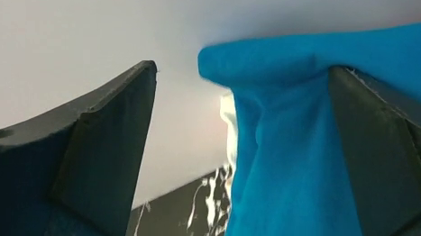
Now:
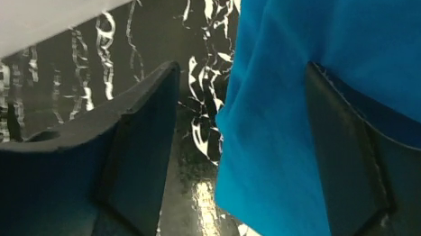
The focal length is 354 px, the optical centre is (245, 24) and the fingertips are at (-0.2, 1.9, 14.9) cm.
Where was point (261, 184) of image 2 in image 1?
out of view
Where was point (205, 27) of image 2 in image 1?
[208, 234]
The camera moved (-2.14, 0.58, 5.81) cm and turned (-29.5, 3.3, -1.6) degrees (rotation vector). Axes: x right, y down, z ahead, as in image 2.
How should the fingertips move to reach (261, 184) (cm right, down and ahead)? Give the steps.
Match in image 1: out of view, so can't triangulate
Estimated depth ≈ 14.0 cm
Right of the camera = (x - centre x) * depth / focal length = (261 - 245) * 14.0 / 354 = 0.6 cm
Down from the camera = (y - centre y) * depth / focal length = (184 - 24) * 14.0 / 354 = 6.3 cm
Offset = (right, down, depth) - fingertips = (0.6, 6.3, 14.0) - (-0.2, 1.9, 14.9) = (0.8, 4.4, -0.9) cm
Between the fingers? no
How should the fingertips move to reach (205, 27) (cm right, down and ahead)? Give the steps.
Match in image 1: (208, 234)
Lens distortion: small, but the point shifts too little to triangulate reliably
Estimated depth ≈ 28.7 cm
Right of the camera = (x - centre x) * depth / focal length = (205 - 245) * 28.7 / 354 = -3.2 cm
Down from the camera = (y - centre y) * depth / focal length = (27 - 24) * 28.7 / 354 = 0.2 cm
Offset = (right, down, depth) - fingertips = (-3.2, 0.2, 28.7) - (-0.2, 1.9, 14.9) = (-3.0, -1.7, 13.8) cm
Between the fingers? no
